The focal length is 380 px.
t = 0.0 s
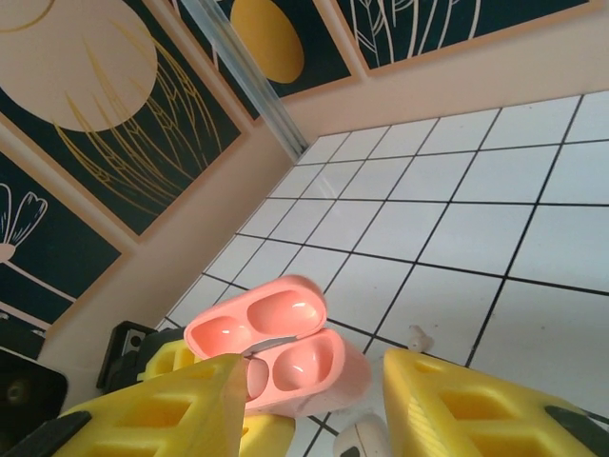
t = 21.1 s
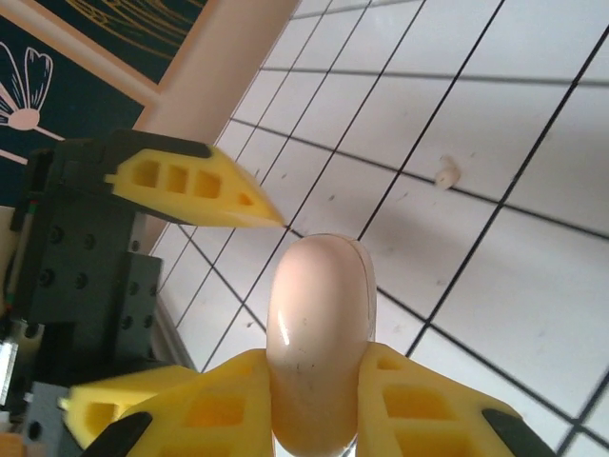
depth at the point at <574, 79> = 266 millimetres.
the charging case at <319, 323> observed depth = 79 millimetres.
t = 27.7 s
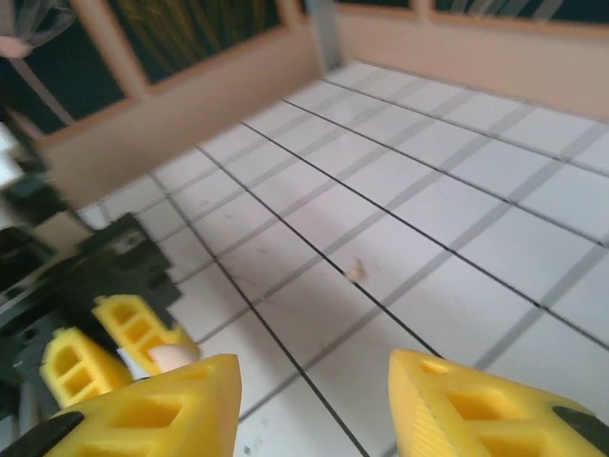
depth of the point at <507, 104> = 566 millimetres.
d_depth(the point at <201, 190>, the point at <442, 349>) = 276 millimetres.
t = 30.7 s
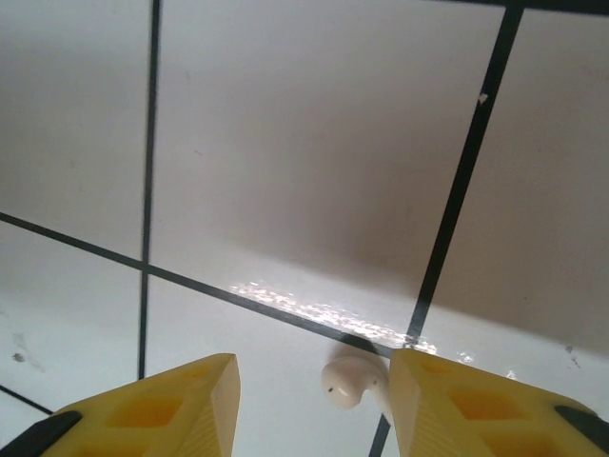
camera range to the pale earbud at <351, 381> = 123 millimetres.
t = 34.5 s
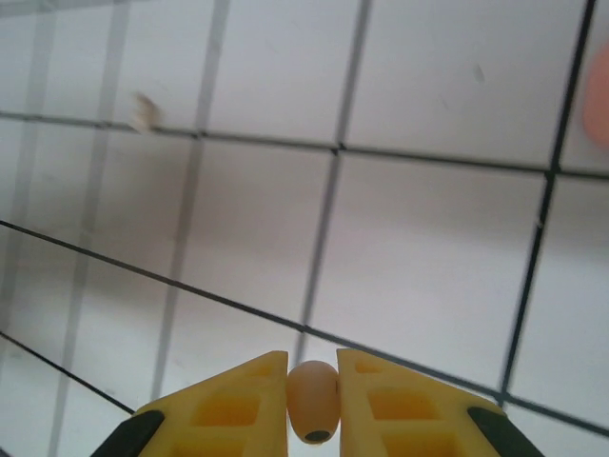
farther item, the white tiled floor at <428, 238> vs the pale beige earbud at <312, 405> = The white tiled floor.
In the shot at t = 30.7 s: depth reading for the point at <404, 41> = 95 millimetres.
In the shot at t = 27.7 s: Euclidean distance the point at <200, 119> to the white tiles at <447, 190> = 531 millimetres.
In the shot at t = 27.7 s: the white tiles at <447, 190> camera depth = 466 millimetres.
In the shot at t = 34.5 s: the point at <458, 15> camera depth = 177 millimetres.
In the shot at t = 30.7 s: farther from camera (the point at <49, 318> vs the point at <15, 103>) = The point at <49, 318>.
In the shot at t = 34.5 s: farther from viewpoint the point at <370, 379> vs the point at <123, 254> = The point at <123, 254>.
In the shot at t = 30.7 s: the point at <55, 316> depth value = 169 millimetres.
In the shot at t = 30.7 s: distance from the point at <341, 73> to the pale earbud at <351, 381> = 95 millimetres.
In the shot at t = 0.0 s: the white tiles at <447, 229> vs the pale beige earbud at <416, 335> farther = The white tiles.
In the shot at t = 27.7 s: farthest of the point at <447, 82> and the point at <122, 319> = The point at <447, 82>.
